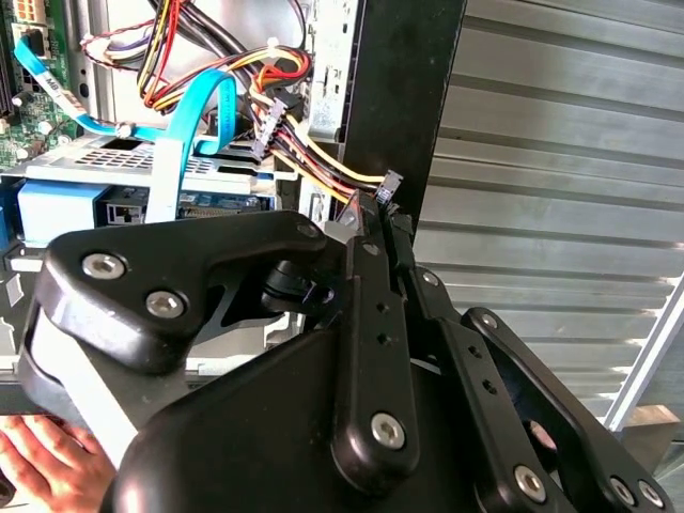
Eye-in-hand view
Prompt: I need to know which of the small black connector @ (390, 181) and the point at (478, 15) is farther from the camera. Answer in JSON.
Response: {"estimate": "point at (478, 15)"}

Prompt: How far off is the point at (517, 238) from whoever took this picture in cm? Answer in JSON.
Response: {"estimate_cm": 40.4}

Prompt: Estimate the camera's range to the point at (100, 484). Measure in cm. Answer in JSON.
Response: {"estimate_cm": 39.3}

Prompt: I'm wondering how far the point at (451, 52) is from the small black connector @ (390, 181). Measure in cm. Answer in JSON.
Response: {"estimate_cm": 5.1}

Prompt: Assess if the point at (608, 279) is at a larger distance from the camera than the point at (617, 413). Answer in JSON.
Response: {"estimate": false}

